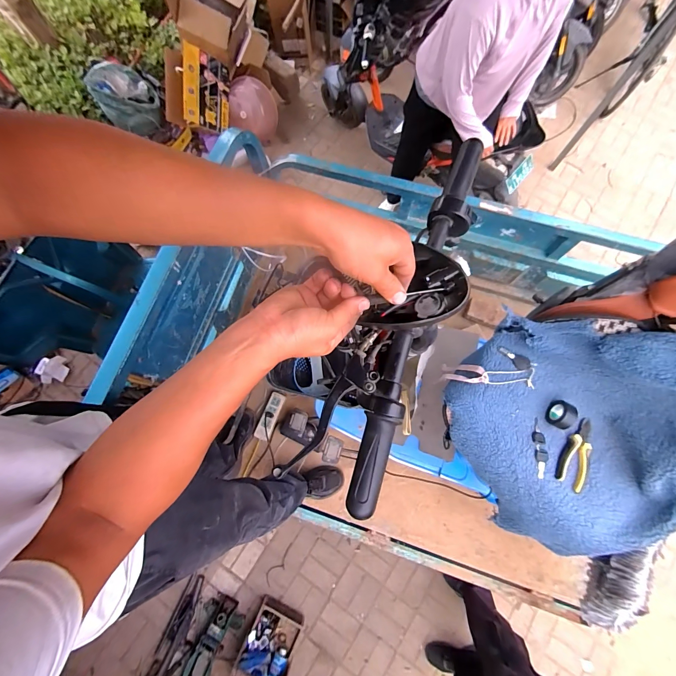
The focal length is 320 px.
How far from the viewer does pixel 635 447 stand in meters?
0.629

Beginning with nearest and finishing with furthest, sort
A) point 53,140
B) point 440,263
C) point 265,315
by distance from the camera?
point 53,140
point 265,315
point 440,263

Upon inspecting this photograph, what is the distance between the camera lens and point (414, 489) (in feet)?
3.886

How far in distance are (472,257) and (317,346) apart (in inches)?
43.12

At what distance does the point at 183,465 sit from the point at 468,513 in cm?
118.3

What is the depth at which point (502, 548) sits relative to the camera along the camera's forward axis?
1.118 metres

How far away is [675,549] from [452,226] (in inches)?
88.99

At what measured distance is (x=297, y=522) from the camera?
1708 millimetres

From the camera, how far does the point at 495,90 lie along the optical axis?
1.211m

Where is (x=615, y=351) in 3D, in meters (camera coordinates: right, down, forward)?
(0.511, 0.026, 0.582)

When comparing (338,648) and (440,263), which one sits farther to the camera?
(338,648)

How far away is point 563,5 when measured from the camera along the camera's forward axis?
3.462ft

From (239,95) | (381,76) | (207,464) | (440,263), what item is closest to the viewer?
(440,263)

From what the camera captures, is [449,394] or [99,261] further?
[99,261]

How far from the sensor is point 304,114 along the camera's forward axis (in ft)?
7.553

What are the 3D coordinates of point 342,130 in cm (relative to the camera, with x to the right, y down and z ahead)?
(3.3, -148.5, 226.6)

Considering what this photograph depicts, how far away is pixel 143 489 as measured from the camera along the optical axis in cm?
28.3

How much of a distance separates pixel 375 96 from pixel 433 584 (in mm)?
2675

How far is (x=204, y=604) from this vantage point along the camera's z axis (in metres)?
1.524

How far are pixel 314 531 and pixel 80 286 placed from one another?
1.637 metres

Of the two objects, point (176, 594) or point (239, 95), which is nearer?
point (176, 594)

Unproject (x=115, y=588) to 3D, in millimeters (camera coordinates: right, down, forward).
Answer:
(-294, 331, 418)

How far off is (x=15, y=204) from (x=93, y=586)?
0.956 ft
